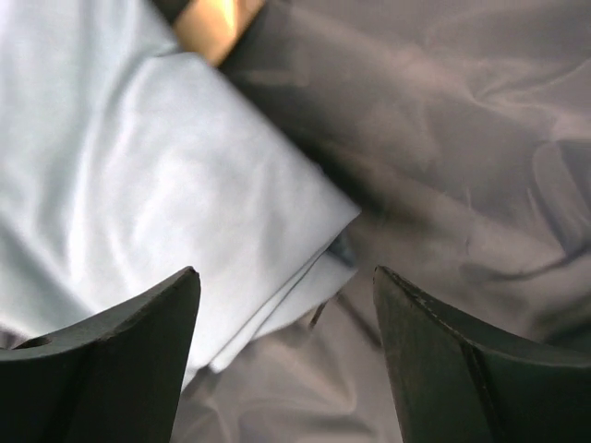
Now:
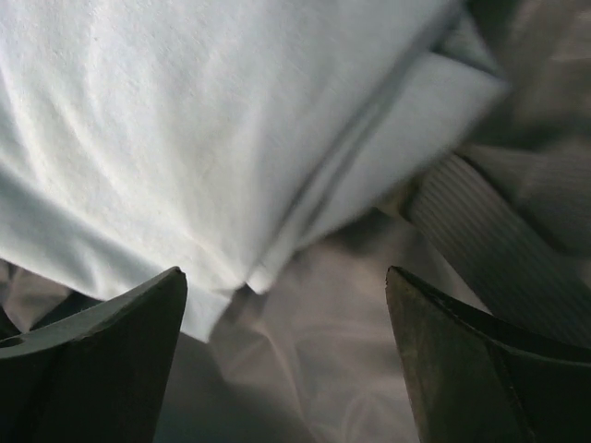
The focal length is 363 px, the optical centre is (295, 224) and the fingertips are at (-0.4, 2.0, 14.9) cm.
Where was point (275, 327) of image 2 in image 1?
[223, 402]
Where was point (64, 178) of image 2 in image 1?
[92, 282]
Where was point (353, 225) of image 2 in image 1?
[287, 329]
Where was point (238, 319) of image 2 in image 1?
[194, 396]
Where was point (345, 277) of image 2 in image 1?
[280, 363]
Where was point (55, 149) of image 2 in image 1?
[94, 263]
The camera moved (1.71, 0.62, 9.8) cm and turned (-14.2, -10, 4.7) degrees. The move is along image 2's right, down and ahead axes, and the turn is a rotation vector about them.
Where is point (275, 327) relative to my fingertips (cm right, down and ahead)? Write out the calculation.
In image 1: (223, 402)
Lens distortion: small
Corrected for the turn = (223, 402) rotated by (14.2, 10, -4.7) degrees = (301, 301)
Parallax in x = 301 - 275 = 26 px
Pixels from centre = 301 - 295 = 6 px
Depth = (focal length * move right - pixels from centre * move ahead) / parallax = (363 * 1.71 - 6 * 9.8) / 26 = (620.73 - 58.8) / 26 = 561.93 / 26 = 21.6 cm
Right of the camera = (x - centre x) * depth / focal length = (275 - 295) * 21.6 / 363 = -1.2 cm
Down from the camera = (y - centre y) * depth / focal length = (327 - 224) * 21.6 / 363 = 6.1 cm
From the fingertips = (right, down, depth) - fingertips = (-1.2, 6.1, 21.6) - (-0.4, 2.0, 14.9) = (-0.8, 4.1, 6.7) cm
Between the fingers? no
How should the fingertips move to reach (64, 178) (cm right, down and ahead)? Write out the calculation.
In image 1: (92, 282)
Lens distortion: small
Corrected for the turn = (92, 282) rotated by (14.2, 10, -4.7) degrees = (172, 203)
Parallax in x = 172 - 64 = 108 px
Pixels from centre = 172 - 295 = -123 px
Depth = (focal length * move right - pixels from centre * move ahead) / parallax = (363 * 1.71 - (-123) * 9.8) / 108 = (620.73 - (-1205.4)) / 108 = 1826.13 / 108 = 16.9 cm
Right of the camera: about -10.9 cm
Down from the camera: about -2.2 cm
From the fingertips = (right, down, depth) - fingertips = (-10.9, -2.2, 16.9) - (-0.4, 2.0, 14.9) = (-10.5, -4.2, 2.0) cm
Between the fingers? no
